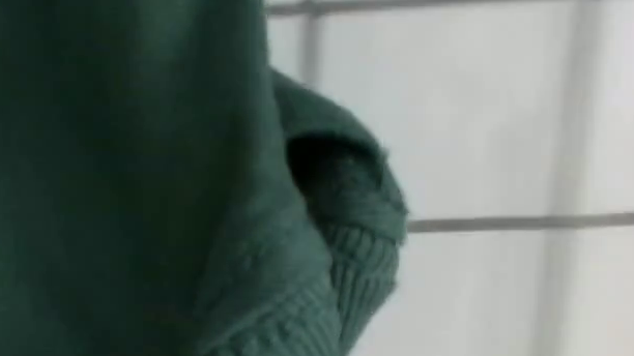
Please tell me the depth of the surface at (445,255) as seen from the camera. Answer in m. around 0.173 meters
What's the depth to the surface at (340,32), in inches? around 6.6 inches
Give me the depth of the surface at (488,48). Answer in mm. around 169 millimeters
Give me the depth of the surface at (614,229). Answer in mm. around 174 millimeters
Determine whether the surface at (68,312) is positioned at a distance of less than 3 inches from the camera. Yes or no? no
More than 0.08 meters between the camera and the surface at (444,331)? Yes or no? yes
